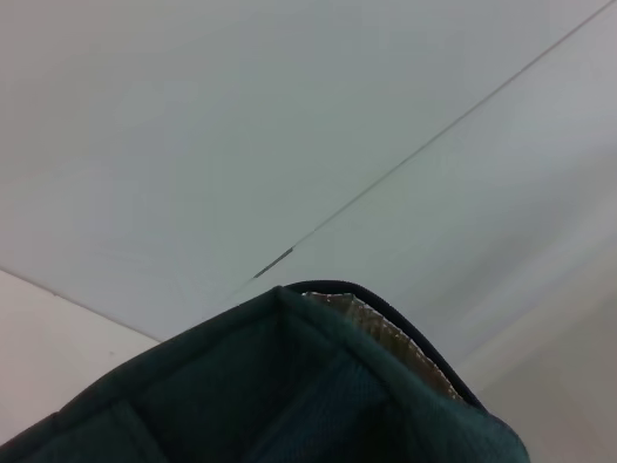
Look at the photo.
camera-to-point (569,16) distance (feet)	2.0
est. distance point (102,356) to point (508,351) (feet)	3.6
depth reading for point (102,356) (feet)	1.7
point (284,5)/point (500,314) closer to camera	point (284,5)
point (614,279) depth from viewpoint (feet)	4.8
